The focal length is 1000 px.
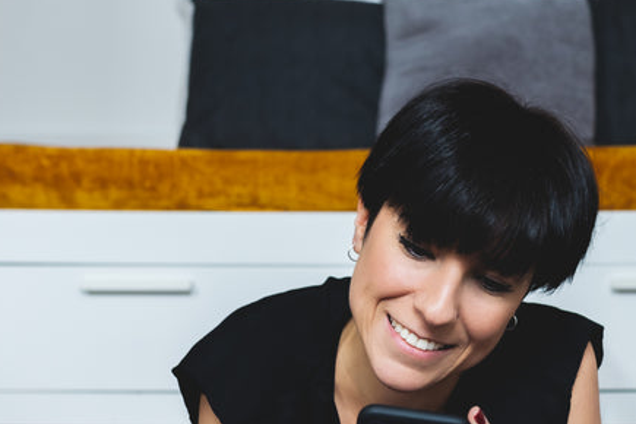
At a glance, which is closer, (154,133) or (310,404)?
(310,404)

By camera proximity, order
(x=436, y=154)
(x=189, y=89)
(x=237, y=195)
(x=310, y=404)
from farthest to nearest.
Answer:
(x=189, y=89) > (x=237, y=195) > (x=310, y=404) > (x=436, y=154)

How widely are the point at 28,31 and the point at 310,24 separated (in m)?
0.88

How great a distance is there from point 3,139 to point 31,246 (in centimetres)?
94

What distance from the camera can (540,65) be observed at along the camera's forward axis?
7.95ft

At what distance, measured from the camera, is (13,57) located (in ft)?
9.81

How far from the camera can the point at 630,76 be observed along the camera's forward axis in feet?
8.12

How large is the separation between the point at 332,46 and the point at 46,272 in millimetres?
902

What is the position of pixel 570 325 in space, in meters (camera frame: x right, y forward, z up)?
(0.25, 0.97, -0.11)

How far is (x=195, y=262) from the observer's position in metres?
2.12

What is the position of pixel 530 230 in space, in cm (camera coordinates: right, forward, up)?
(15, 72, -1)

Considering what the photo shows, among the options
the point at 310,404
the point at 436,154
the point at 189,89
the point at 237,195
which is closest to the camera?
the point at 436,154

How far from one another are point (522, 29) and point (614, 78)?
269mm

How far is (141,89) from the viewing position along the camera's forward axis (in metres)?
2.95

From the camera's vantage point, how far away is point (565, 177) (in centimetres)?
75

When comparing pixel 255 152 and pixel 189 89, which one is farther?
pixel 189 89

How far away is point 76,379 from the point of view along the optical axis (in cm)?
215

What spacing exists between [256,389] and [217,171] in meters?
1.25

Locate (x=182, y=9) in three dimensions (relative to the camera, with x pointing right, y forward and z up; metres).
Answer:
(-0.35, 2.77, 0.53)

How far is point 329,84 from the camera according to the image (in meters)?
2.51

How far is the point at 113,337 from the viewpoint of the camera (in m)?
2.13

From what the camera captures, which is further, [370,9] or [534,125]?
[370,9]

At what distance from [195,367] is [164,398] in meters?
1.28
